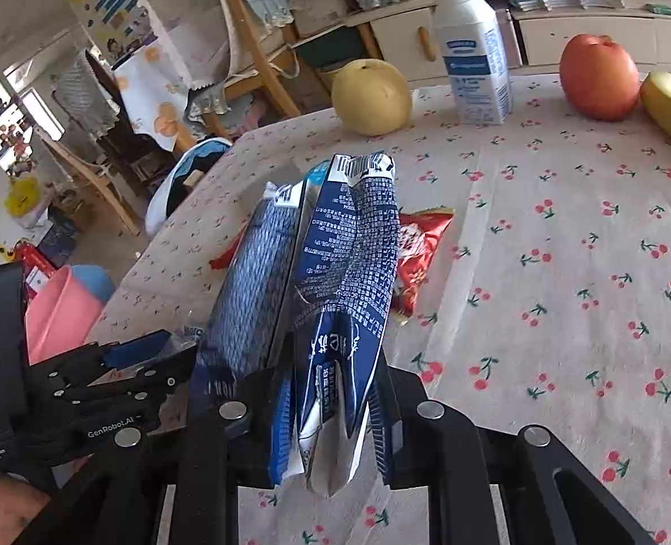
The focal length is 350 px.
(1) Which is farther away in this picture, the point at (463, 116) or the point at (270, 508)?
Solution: the point at (463, 116)
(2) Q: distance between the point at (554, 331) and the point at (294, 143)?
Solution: 36.6 cm
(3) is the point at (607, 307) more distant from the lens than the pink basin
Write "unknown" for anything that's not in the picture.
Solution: no
